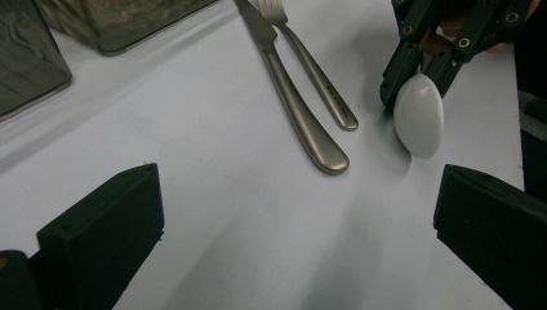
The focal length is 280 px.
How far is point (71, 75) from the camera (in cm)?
17.2
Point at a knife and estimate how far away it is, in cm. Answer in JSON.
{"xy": [330, 160], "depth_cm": 15.4}
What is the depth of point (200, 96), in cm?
18.0
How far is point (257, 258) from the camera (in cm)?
12.1
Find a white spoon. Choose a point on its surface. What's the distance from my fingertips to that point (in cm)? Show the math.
Where the fingertips would meet: at (297, 173), depth ≈ 11.4 cm
White spoon: at (418, 115), depth ≈ 14.9 cm
Forward = object depth − fingertip depth = 14.9 − 11.4 = 3.5 cm
Right of the fingertips ≈ 6.8 cm
Down from the fingertips ≈ -2.8 cm
Distance = √(forward² + right² + down²) = √(3.5² + 6.8² + (-2.8)²) = 8.1 cm
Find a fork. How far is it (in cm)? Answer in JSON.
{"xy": [278, 17], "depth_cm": 25.4}
